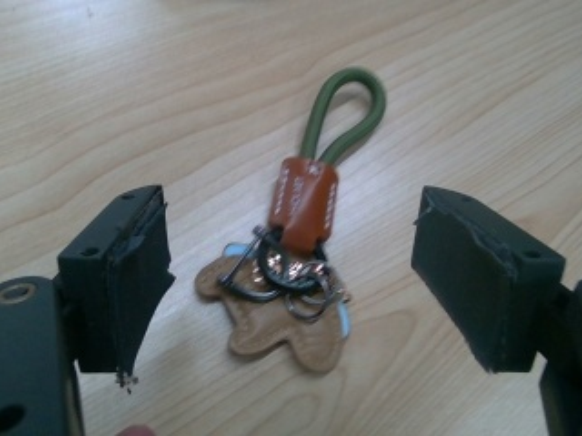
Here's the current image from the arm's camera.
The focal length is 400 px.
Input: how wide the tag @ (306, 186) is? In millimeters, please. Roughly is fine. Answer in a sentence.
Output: Edge to edge, the tag @ (306, 186) spans 24 millimeters.
